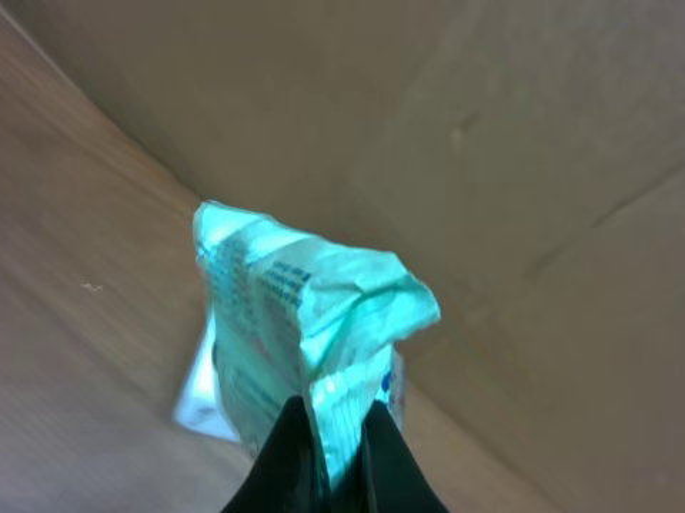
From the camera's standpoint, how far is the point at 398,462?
0.067 m

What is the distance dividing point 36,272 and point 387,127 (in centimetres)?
28.3

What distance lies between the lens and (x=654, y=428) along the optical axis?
324 millimetres

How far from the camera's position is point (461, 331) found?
14.63 inches

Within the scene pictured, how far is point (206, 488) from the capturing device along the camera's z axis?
1.052 ft

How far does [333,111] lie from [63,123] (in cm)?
27.8

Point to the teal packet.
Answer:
(283, 321)

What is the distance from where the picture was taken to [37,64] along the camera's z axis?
0.458 m

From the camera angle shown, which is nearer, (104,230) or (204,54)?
(204,54)

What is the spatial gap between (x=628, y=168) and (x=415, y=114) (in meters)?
0.125

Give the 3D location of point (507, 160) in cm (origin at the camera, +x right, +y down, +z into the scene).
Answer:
(9.9, -5.8, 27.6)

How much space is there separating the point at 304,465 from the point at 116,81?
47.2cm

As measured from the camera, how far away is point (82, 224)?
1.274 feet

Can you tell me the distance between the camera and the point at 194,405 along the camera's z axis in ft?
1.004

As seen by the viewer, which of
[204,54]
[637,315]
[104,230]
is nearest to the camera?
[637,315]

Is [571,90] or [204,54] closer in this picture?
[571,90]

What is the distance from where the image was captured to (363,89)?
0.994ft

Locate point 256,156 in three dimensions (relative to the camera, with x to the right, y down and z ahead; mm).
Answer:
(-73, -85, 391)
